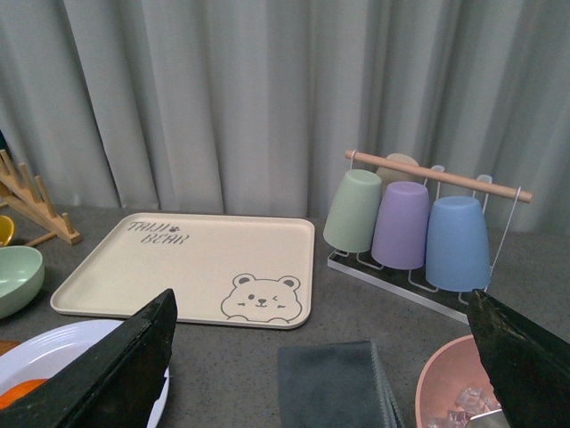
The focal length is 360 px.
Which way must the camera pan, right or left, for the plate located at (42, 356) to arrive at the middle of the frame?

left

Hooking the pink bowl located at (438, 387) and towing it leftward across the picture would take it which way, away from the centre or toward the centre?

toward the centre

